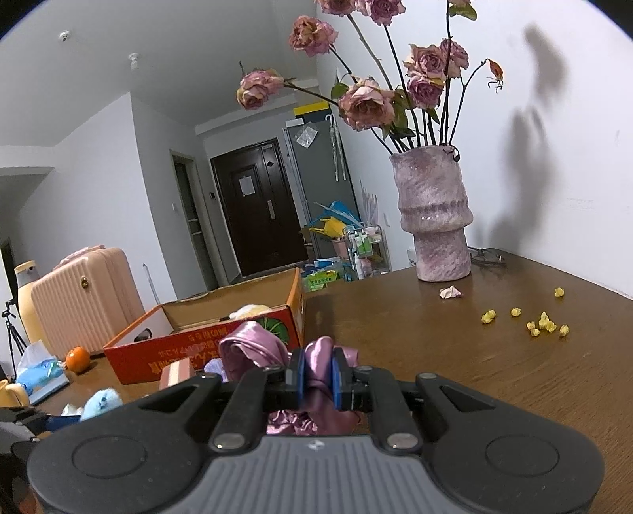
front-most of the surface at (241, 179), the mauve satin scrunchie at pixel (317, 380): The mauve satin scrunchie at pixel (317, 380).
the surface at (478, 207) distance to camera: 2.2 ft.
distance the surface at (271, 282) to the surface at (241, 179): 14.9 ft.
depth at the surface at (209, 131): 13.6 ft.
depth to the surface at (271, 282): 1.9 ft.
sensor-to-surface at (153, 156) distance: 8.8 ft.
